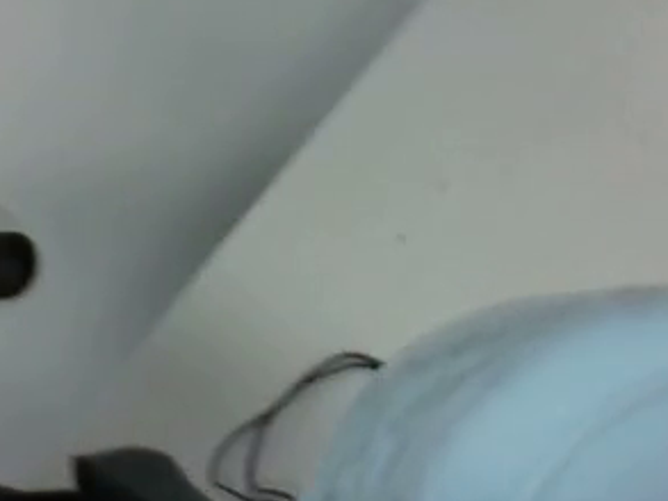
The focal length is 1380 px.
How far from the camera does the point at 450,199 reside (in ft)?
3.270

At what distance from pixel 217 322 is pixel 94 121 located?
0.827ft

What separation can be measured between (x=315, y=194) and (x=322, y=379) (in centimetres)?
25.4

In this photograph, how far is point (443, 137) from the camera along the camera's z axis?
1.058m

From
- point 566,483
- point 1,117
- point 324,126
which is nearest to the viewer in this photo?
point 566,483

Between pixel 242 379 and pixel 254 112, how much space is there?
20.4cm

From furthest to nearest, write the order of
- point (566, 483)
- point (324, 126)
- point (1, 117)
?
point (324, 126)
point (1, 117)
point (566, 483)

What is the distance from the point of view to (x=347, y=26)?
0.994 m

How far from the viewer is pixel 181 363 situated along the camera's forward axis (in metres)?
1.125

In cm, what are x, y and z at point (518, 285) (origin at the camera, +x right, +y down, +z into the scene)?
(11.5, 2.2, 88.2)

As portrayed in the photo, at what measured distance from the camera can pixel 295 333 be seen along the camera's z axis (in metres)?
1.028

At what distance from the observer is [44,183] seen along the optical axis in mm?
929

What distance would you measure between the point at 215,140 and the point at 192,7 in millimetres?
101

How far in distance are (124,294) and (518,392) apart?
90.3 cm

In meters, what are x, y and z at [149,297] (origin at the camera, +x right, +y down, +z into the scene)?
(-0.136, 0.034, 1.010)

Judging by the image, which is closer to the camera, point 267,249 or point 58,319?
point 58,319

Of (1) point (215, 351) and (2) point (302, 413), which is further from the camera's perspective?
(1) point (215, 351)

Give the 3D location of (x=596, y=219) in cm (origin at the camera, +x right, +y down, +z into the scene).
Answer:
(16.1, -1.9, 87.6)

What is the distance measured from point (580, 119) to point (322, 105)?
0.181 meters

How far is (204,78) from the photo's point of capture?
37.70 inches

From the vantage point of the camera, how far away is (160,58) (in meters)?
0.934

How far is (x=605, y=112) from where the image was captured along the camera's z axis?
3.097 feet

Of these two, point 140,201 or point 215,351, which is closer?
point 140,201
